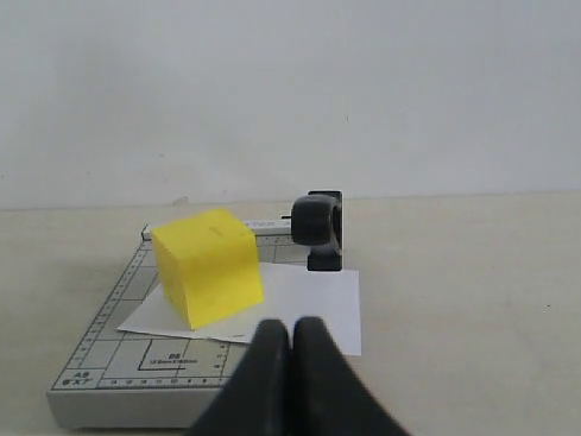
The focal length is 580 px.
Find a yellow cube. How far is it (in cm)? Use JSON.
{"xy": [206, 252], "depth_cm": 42.0}
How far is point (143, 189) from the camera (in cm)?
74.3
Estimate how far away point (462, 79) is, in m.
0.64
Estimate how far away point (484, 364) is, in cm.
43.1
